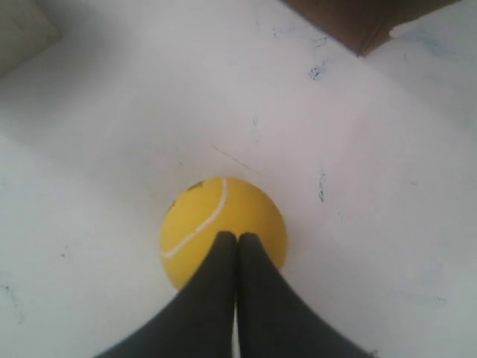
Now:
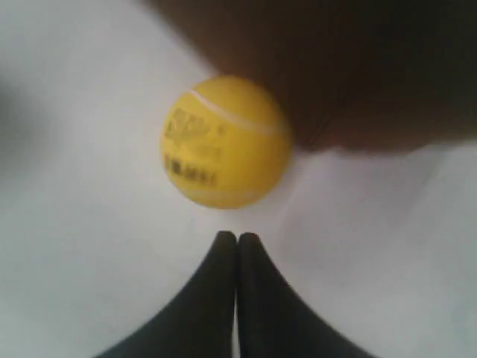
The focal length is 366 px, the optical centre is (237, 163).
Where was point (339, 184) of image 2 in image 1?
[394, 84]
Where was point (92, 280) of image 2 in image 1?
[158, 177]
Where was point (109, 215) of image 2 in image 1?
[169, 115]
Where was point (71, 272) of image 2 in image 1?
[139, 169]
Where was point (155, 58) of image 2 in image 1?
out of view
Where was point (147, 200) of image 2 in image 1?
[204, 101]
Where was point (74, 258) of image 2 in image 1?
[140, 156]
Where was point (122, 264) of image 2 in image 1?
[184, 163]
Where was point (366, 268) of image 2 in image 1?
[425, 172]
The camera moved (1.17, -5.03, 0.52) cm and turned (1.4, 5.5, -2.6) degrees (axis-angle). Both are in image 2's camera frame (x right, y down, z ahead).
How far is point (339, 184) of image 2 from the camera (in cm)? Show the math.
Same point in image 1: (394, 84)
Lens distortion: small
Corrected for the turn = (394, 84) rotated by (-1.4, -5.5, 2.6) degrees = (356, 102)
Parallax in y = 102 − 184 = -82 px
Pixels from centre = 102 − 163 = -61 px
Depth = (focal length × move down − pixels from centre × move ahead) / parallax = (366 × (-5.03) − (-61) × 0.52) / (-82) = (-1840.98 − (-31.72)) / (-82) = -1809.26 / (-82) = 22.1 cm
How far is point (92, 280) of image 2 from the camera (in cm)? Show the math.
Same point in image 1: (158, 177)
Lens distortion: small
Corrected for the turn = (158, 177) rotated by (-1.4, -5.5, 2.6) degrees = (119, 182)
Parallax in y = 182 − 280 = -98 px
Pixels from centre = 182 − 163 = 19 px
Depth = (focal length × move down − pixels from centre × move ahead) / parallax = (366 × (-5.03) − 19 × 0.52) / (-98) = (-1840.98 − 9.88) / (-98) = -1850.86 / (-98) = 18.9 cm
